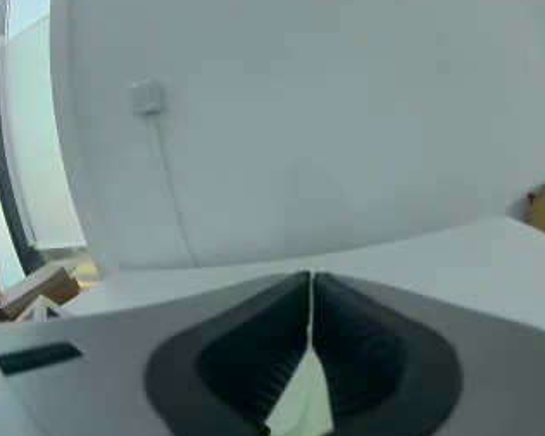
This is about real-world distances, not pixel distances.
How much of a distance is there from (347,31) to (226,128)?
415mm

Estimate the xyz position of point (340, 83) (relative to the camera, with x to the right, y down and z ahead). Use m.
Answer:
(0.169, -0.337, 0.578)

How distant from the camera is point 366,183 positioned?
2.146 feet

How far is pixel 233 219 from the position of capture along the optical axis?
2.434 feet

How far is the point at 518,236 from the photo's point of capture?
0.41 m

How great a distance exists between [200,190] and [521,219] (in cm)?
100.4

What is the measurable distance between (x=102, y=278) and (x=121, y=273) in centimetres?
9.8

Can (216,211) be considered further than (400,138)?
Yes

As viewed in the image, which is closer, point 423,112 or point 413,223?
point 423,112

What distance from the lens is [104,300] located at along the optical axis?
67.4cm

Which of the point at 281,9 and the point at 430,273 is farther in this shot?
the point at 281,9

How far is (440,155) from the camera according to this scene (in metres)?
0.60

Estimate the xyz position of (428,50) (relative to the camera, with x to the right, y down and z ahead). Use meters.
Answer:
(0.415, -0.431, 0.510)

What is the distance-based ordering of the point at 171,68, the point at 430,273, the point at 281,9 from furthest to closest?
the point at 171,68, the point at 281,9, the point at 430,273

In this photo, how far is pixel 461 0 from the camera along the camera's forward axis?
1.436 feet

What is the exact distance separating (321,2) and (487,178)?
27.73 inches

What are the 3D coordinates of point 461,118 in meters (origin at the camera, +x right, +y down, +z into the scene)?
(0.520, -0.251, 0.558)

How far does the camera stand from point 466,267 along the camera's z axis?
1.377 ft

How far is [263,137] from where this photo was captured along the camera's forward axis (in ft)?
2.15

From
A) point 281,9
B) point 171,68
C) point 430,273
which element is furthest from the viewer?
point 171,68

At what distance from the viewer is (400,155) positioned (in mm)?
617

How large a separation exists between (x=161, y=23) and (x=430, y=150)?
852 millimetres

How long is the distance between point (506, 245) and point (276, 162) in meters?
0.57
